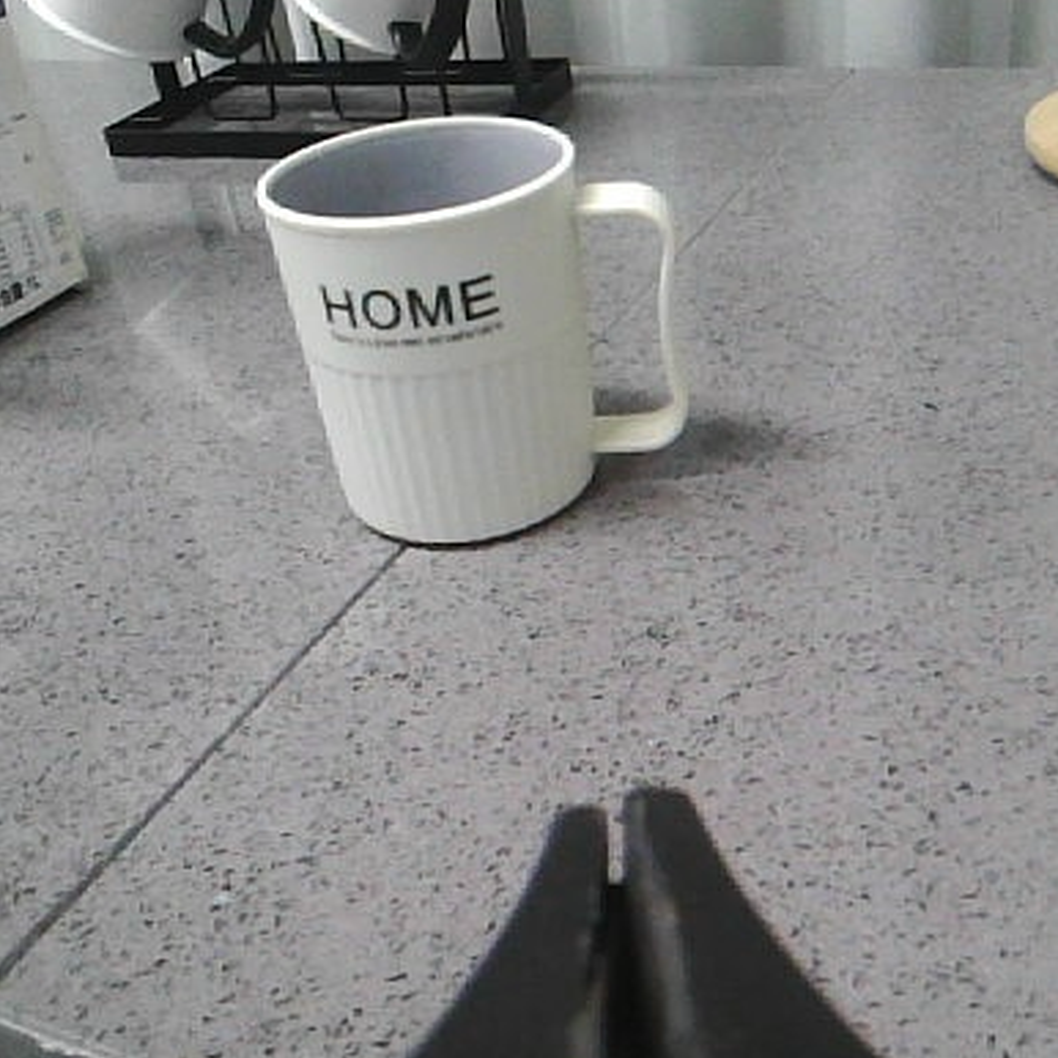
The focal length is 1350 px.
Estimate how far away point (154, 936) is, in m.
0.27
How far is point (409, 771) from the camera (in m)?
0.30
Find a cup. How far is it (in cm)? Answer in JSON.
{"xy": [423, 234], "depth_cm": 32.1}
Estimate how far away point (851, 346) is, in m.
0.45
